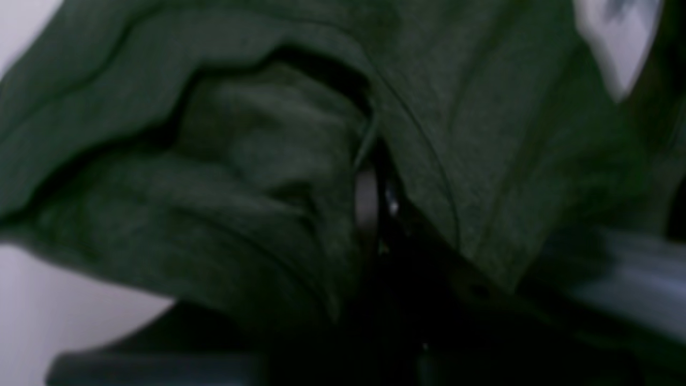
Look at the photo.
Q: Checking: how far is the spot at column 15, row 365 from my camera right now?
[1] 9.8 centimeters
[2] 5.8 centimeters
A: [1]
